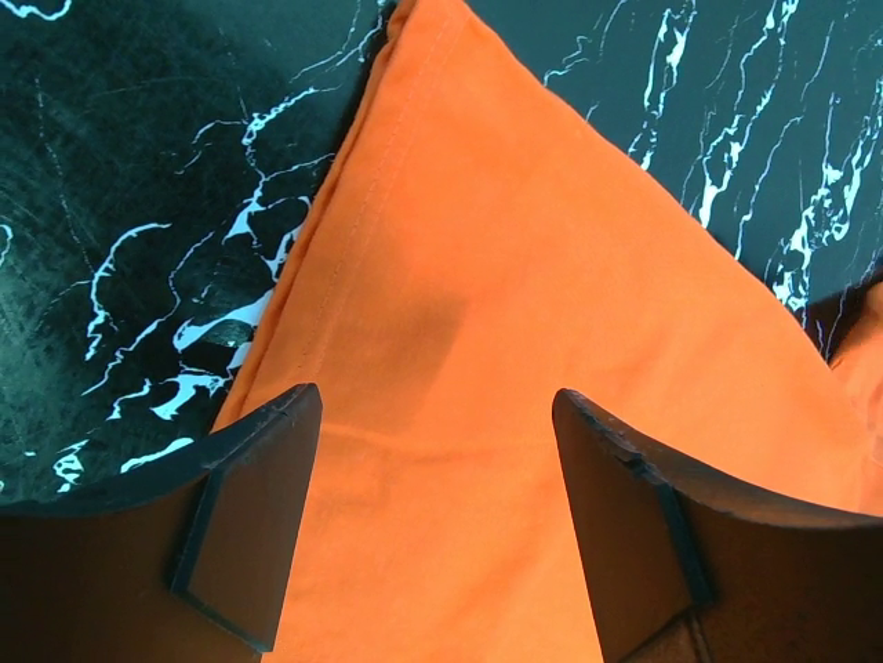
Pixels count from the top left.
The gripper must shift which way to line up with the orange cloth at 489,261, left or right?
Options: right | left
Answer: right
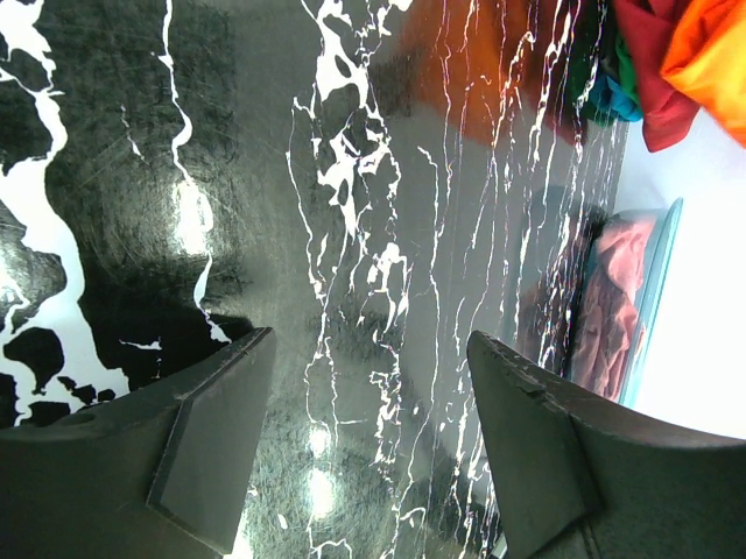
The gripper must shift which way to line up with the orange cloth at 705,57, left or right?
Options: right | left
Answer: right
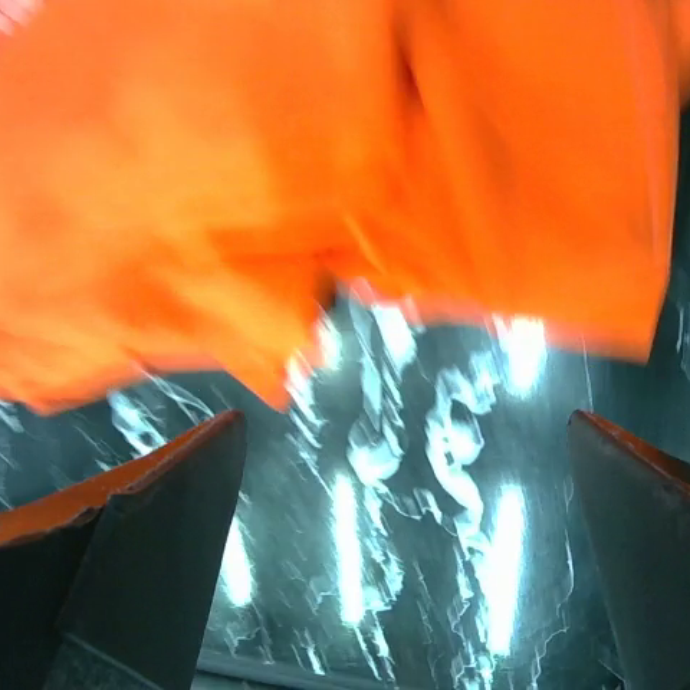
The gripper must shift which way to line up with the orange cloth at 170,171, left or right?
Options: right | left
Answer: left
